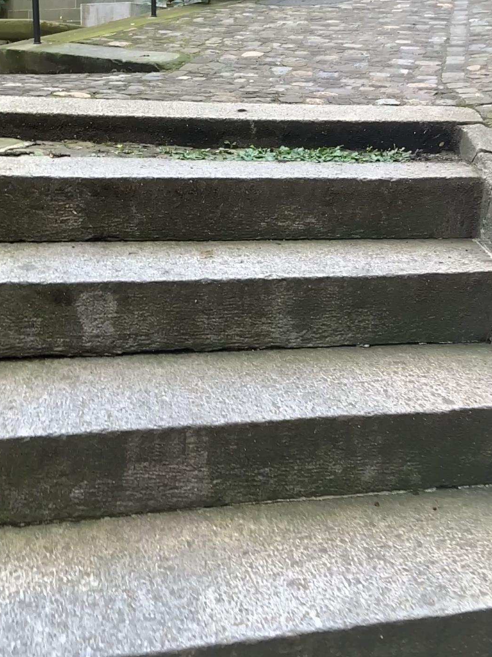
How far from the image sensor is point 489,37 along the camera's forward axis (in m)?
3.99

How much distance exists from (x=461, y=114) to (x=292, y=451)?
5.55 ft

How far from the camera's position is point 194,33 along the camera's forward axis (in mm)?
4231

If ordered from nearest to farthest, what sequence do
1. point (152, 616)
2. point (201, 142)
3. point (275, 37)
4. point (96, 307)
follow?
point (152, 616) → point (96, 307) → point (201, 142) → point (275, 37)

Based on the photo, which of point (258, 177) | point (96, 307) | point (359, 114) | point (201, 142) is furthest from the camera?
point (359, 114)

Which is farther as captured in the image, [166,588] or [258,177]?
[258,177]

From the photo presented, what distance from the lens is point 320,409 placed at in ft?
4.78

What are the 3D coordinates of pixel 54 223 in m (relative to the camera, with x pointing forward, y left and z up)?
(1.84, 0.48, 0.26)

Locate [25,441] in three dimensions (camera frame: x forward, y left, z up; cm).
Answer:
(131, 38, -20)

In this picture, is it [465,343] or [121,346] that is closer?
[121,346]

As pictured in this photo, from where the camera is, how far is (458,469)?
60.8 inches

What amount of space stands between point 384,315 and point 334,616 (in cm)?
77

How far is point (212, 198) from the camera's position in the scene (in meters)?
1.92

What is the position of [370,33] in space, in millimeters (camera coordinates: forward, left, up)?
(4160, -706, 1668)

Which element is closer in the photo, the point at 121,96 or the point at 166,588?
the point at 166,588

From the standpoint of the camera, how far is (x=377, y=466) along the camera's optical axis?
150cm

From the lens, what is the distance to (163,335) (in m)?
1.66

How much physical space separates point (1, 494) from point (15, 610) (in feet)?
0.81

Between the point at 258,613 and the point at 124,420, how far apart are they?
0.41 meters

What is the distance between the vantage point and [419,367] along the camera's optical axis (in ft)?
5.44

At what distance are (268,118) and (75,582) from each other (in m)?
1.78

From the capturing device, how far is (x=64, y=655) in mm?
1080

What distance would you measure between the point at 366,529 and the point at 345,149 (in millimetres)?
1268
